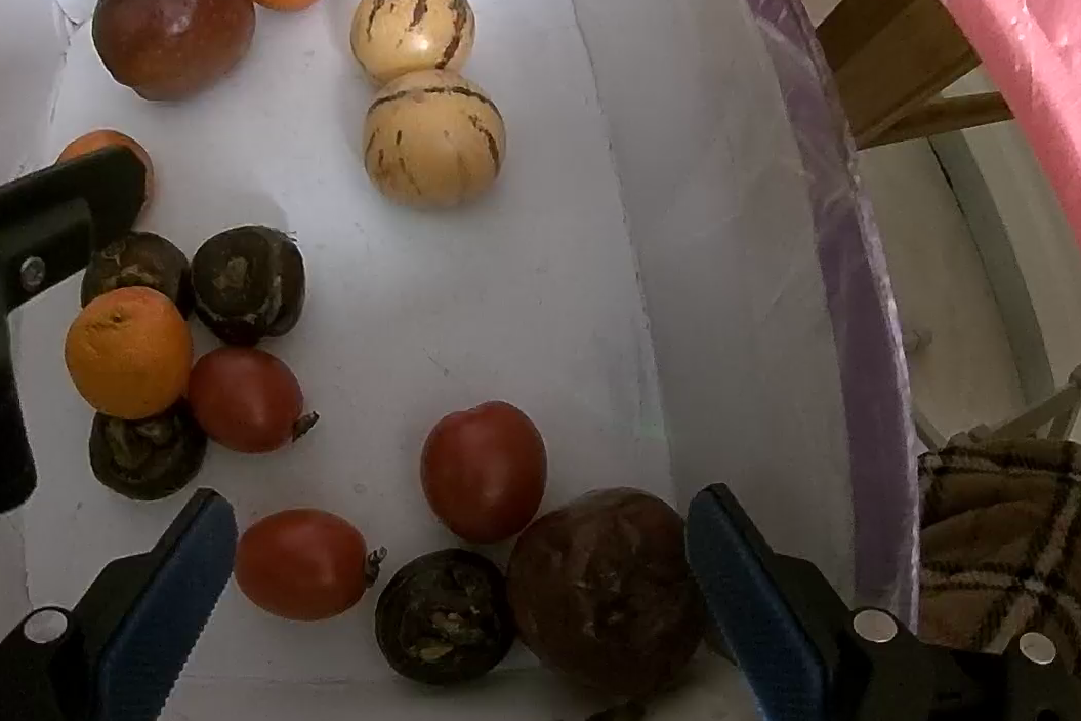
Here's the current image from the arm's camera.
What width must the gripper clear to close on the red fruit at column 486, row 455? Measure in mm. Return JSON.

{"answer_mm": 36}

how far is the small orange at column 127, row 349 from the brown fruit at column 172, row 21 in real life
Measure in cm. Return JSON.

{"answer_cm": 11.2}

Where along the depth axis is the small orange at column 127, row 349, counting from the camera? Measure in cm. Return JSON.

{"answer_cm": 15.9}

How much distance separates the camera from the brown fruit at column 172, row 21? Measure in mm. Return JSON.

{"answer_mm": 180}

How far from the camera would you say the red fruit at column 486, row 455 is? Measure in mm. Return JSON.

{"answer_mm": 170}

